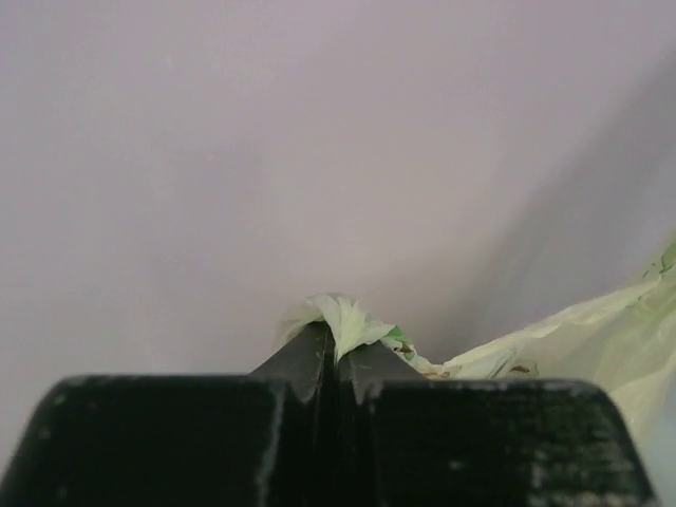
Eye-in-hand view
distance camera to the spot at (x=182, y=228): 0.309 meters
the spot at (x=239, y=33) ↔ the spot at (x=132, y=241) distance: 0.163 meters
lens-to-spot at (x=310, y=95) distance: 0.273 meters
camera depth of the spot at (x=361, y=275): 0.415 meters
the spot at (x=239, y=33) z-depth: 0.236 meters
